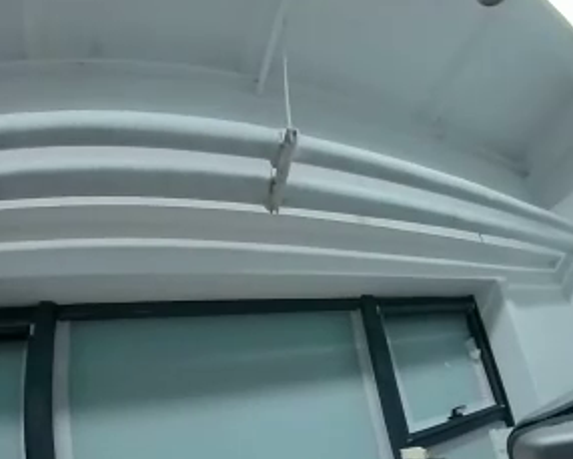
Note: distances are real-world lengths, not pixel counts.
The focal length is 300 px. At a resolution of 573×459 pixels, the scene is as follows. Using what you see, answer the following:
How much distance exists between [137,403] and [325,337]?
3.326ft

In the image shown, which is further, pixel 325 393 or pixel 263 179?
pixel 325 393

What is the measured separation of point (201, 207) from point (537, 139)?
10.316 ft

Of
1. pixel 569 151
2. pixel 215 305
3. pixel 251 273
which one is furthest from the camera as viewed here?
pixel 569 151

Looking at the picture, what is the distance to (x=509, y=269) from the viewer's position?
1.859 metres

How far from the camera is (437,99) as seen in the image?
7.589ft

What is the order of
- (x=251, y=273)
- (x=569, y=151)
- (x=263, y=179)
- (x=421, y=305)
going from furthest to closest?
(x=569, y=151) > (x=421, y=305) > (x=251, y=273) > (x=263, y=179)

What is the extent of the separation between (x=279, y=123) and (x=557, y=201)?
2473mm

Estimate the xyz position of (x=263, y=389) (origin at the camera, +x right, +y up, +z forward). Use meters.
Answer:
(-0.158, -0.777, 1.440)

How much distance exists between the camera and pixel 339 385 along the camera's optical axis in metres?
1.504

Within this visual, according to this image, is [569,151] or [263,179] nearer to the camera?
[263,179]

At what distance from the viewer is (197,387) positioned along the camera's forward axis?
140.3 centimetres

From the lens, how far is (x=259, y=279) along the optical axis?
1.507 m

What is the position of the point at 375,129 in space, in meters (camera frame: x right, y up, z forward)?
(0.620, 0.777, 2.271)

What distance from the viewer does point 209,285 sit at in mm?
1502

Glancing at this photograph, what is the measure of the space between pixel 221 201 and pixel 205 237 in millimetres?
259

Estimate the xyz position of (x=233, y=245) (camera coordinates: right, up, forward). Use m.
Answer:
(-0.247, -0.071, 1.509)

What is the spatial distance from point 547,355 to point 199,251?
226.4cm

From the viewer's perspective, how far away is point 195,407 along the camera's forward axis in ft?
4.406

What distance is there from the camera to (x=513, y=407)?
1.362 metres

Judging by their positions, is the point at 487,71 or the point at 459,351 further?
the point at 487,71

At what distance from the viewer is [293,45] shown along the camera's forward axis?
2.086 m

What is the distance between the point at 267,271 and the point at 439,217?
37.28 inches
